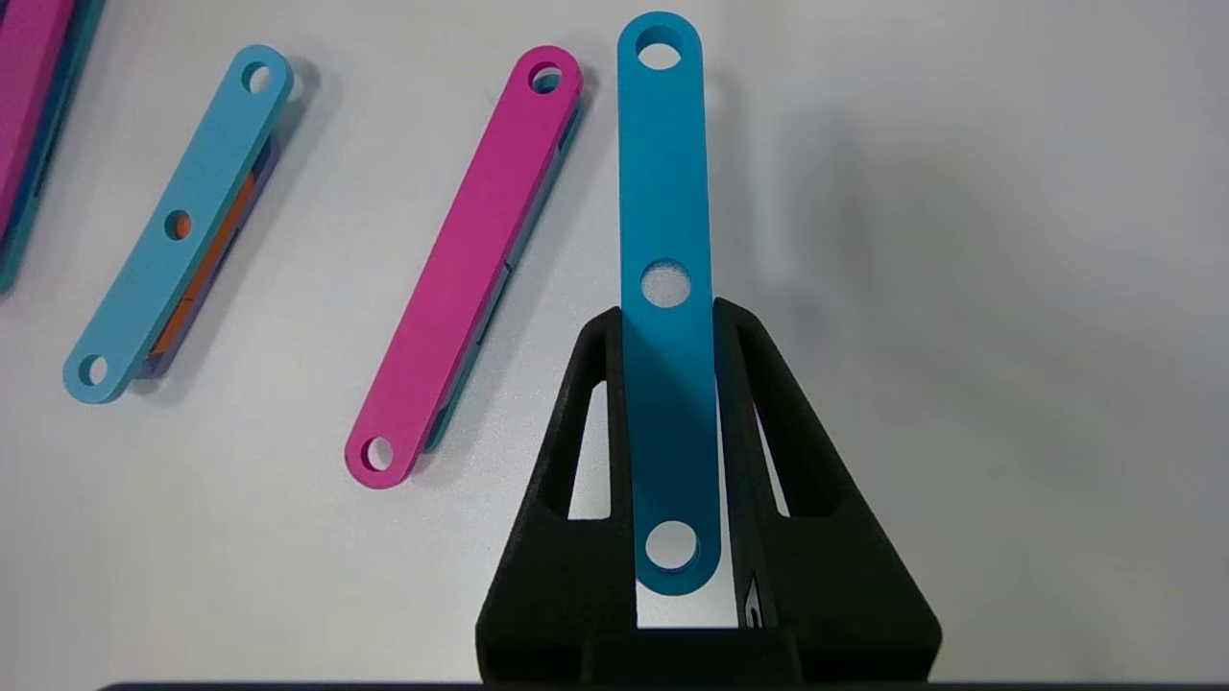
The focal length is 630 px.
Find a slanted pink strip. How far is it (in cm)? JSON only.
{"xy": [470, 259], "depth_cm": 16.9}
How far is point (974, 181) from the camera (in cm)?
16.2
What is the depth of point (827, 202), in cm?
16.8
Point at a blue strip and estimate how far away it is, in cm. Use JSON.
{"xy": [662, 193], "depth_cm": 13.0}
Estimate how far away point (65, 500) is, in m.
0.196
